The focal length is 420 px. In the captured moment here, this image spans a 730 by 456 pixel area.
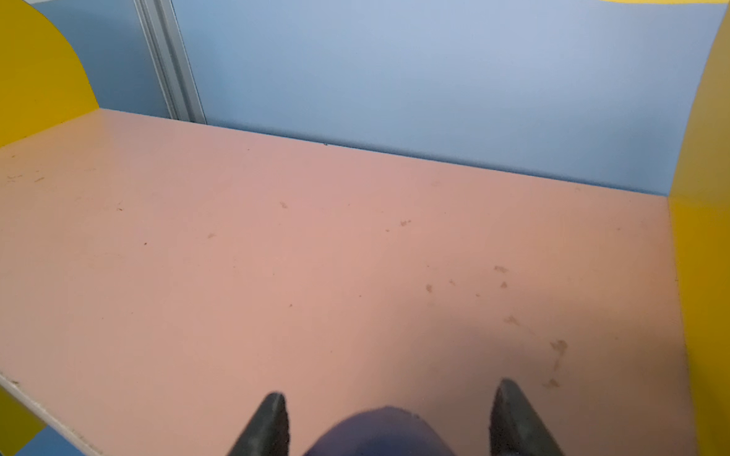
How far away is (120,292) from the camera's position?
0.191 meters

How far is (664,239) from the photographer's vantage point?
0.593 ft

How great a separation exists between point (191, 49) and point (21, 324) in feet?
1.341

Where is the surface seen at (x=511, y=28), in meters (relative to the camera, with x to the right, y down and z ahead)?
(0.101, -0.128, 0.271)

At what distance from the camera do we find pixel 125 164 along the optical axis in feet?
0.972

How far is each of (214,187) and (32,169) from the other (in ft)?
0.517

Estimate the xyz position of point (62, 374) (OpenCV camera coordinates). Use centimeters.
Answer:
(-11.0, 4.8, 15.9)

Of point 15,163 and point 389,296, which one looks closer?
point 389,296

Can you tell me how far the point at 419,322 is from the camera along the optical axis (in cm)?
16.4

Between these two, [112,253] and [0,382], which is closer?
[0,382]

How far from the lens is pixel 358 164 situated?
0.890 feet

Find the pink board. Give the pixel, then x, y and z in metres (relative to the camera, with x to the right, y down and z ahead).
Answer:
(292,250), at (-0.034, 0.009, 0.202)

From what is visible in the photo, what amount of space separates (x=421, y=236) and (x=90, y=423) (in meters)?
0.140

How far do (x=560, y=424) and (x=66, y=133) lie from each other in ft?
1.388

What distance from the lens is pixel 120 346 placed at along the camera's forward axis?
0.547ft

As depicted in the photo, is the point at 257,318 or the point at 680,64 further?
the point at 680,64

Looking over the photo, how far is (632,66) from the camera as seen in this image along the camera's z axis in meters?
0.241

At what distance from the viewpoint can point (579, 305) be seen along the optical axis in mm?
163
